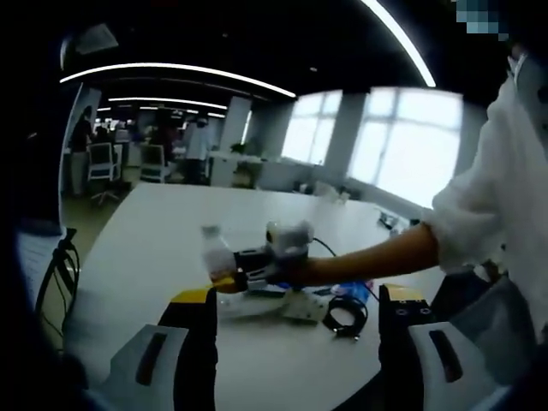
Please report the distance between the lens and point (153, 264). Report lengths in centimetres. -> Close to 33.9 centimetres.
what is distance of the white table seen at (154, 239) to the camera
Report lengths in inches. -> Roughly 16.7 inches.
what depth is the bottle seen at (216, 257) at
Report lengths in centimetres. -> I'd estimate 27.0 centimetres.
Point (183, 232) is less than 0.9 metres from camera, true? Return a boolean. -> True
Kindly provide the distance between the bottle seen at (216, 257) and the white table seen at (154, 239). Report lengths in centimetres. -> My estimate is 32.8 centimetres.
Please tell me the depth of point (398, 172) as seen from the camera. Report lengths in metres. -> 2.332 metres or so.
